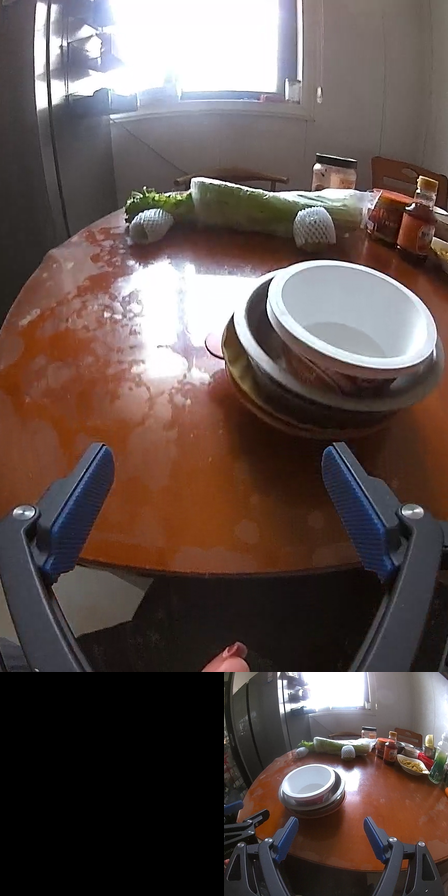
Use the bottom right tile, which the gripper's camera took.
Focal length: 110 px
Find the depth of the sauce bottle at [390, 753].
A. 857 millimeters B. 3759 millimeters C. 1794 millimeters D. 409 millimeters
D.
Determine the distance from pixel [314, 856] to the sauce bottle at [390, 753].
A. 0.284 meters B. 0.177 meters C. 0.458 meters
C.
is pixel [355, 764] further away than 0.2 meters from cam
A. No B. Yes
B.
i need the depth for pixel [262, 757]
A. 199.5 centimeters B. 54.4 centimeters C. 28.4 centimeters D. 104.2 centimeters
D.
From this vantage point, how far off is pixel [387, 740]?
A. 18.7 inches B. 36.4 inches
A.
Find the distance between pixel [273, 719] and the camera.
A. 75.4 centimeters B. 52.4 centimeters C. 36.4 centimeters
A.
